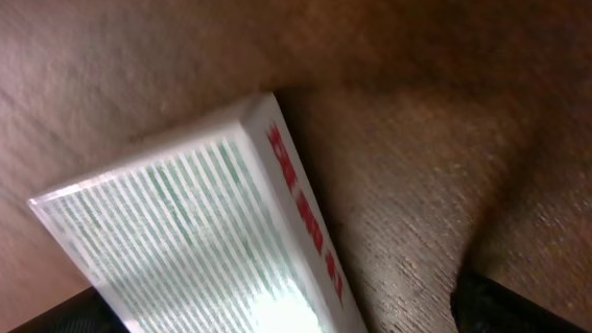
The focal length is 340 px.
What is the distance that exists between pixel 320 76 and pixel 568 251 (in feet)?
0.26

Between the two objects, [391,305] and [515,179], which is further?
[391,305]

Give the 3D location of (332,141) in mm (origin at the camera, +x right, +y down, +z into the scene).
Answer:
(9, -6, 84)

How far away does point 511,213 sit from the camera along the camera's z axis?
8.4 cm

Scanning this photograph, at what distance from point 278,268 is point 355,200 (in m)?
0.03

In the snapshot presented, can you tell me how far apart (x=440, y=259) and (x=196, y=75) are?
0.08 m

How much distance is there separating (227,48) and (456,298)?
3.56 inches

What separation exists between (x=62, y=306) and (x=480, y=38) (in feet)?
0.35

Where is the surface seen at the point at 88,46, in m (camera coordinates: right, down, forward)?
(-0.051, -0.029, 0.083)

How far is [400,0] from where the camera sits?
6.9cm

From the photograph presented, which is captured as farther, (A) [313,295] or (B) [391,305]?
(B) [391,305]

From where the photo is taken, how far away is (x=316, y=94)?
0.261 feet

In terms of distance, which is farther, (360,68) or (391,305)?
(391,305)

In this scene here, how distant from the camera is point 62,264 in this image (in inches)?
4.52

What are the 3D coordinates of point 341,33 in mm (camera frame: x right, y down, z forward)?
(10, -29, 74)

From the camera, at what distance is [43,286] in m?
0.12

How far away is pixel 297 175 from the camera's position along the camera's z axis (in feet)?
0.26

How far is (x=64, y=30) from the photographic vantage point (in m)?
0.08

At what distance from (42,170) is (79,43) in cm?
4.2

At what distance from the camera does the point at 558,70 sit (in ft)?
0.23

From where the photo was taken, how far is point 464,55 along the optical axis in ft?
0.23
